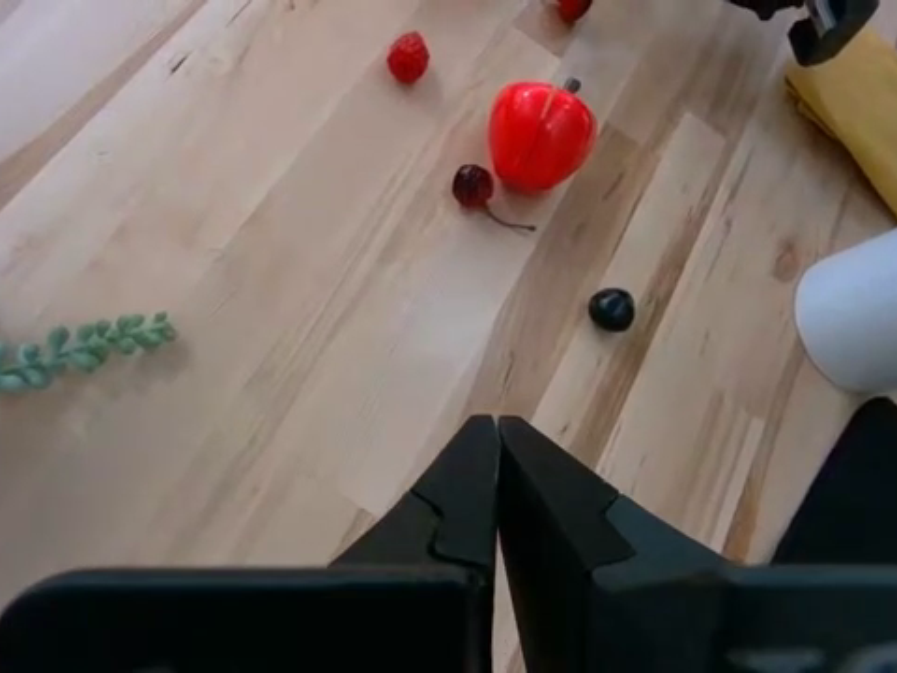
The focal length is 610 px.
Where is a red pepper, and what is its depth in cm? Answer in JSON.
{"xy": [544, 122], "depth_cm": 31.0}
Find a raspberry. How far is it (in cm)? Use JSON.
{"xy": [406, 53], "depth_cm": 33.1}
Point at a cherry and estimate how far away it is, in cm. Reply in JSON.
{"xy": [473, 186], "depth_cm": 32.5}
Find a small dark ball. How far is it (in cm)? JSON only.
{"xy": [610, 305], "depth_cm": 33.1}
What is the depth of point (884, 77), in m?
0.45
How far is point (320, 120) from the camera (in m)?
0.33
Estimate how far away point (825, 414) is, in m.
0.38
